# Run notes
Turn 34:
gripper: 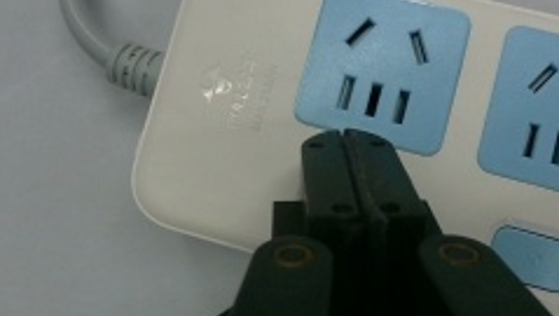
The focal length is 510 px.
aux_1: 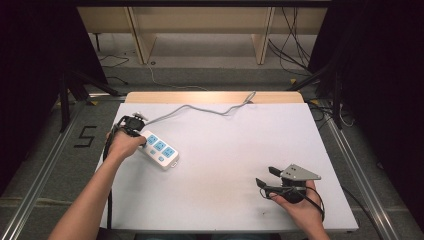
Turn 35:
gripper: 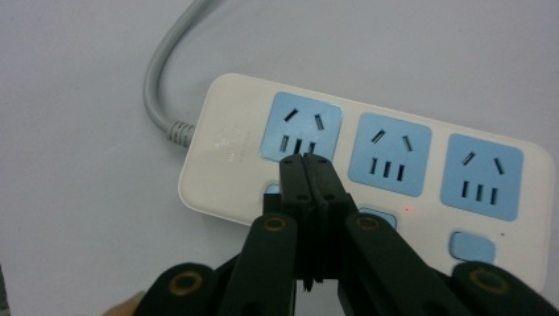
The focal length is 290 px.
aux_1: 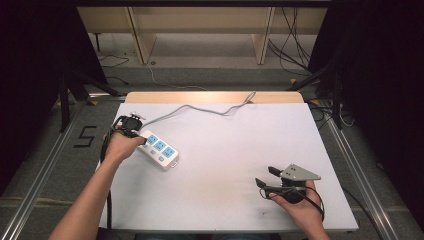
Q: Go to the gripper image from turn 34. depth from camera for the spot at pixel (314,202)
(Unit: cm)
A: approx. 7.9 centimeters
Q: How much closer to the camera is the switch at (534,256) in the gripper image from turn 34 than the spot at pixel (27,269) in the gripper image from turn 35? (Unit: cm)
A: 4.7 centimeters
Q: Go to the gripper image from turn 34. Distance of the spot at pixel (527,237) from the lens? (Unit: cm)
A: approx. 10.9 centimeters
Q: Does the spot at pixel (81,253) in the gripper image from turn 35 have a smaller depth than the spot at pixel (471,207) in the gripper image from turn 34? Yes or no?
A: no
